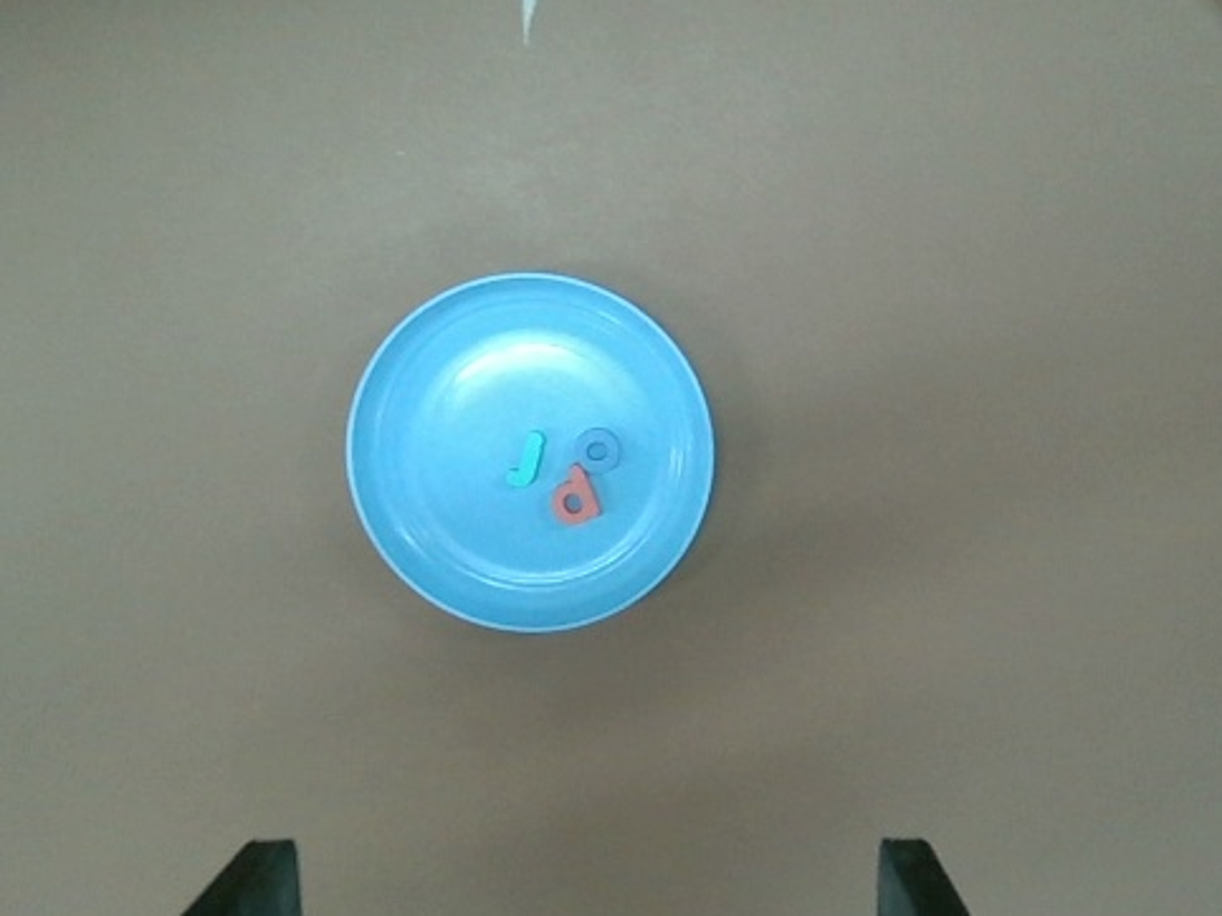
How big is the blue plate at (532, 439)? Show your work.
True span ≈ 19.8 cm
Edges: (402, 323), (659, 581)
Apparent span = √((659 - 402)² + (581 - 323)²) = 364 px
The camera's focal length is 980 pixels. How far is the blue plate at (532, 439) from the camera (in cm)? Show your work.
Distance from the camera = focal length · true span / apparent span = 980 · 19.8 / 364 = 53.3 cm
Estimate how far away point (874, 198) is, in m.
0.537
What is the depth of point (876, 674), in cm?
59.1
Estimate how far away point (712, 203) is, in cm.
53.3
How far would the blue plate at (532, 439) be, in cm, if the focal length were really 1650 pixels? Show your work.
Distance from the camera = focal length · true span / apparent span = 1650 · 19.8 / 364 = 89.8 cm
